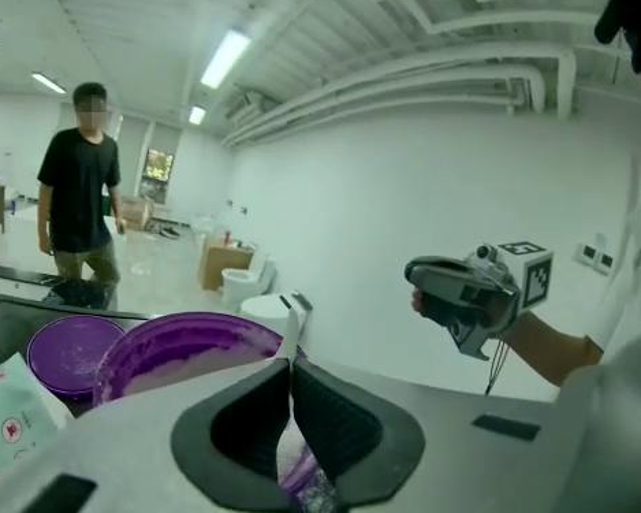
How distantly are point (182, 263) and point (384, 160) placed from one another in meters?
3.27

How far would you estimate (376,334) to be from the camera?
5.055 ft

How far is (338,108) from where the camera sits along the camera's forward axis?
196.0 cm

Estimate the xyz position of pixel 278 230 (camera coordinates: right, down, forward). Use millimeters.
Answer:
(-568, -356, 2743)

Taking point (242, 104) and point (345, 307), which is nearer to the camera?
point (345, 307)

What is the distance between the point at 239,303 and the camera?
8.023 feet

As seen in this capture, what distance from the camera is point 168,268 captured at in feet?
8.64

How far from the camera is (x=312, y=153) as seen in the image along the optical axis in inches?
96.59

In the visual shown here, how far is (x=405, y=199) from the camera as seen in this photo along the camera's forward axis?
154.6 centimetres

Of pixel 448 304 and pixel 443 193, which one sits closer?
pixel 448 304

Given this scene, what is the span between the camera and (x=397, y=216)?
1.58 m

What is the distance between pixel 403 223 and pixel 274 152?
103.98 inches

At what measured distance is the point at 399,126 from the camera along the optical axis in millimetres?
1629

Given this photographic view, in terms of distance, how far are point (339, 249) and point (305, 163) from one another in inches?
52.16

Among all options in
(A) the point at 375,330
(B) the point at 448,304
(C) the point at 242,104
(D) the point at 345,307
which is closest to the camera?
(B) the point at 448,304

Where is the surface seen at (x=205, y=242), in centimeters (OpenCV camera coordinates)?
(-164.1, -20.1, 266.7)

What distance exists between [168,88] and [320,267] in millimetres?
3788

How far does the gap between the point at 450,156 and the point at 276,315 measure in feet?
6.25

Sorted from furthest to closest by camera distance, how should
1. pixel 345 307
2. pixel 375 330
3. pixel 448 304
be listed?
pixel 345 307 → pixel 375 330 → pixel 448 304

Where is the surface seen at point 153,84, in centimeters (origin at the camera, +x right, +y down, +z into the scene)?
(-259.9, -290.8, 210.1)

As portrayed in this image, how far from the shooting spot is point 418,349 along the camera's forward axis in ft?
4.27

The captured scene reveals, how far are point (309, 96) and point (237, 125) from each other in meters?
2.25

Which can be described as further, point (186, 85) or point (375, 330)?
point (186, 85)
